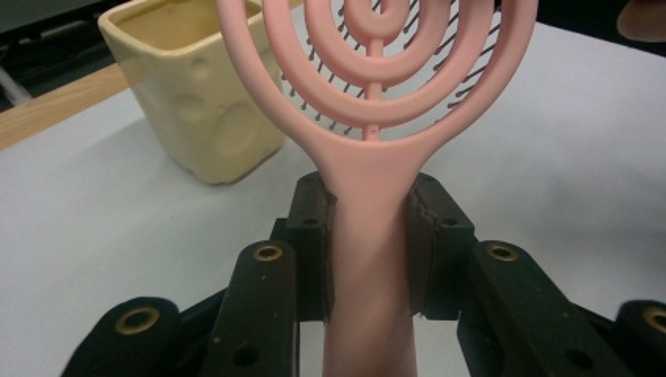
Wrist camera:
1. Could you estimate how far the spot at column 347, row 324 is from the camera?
7.7 cm.
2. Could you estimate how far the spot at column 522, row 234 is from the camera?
23.2 cm.
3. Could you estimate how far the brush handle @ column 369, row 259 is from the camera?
7.5 cm.
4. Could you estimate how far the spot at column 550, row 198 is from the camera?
25.2 cm.
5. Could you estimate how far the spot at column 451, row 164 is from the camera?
27.5 cm.
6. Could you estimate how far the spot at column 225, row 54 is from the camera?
18.9 cm.
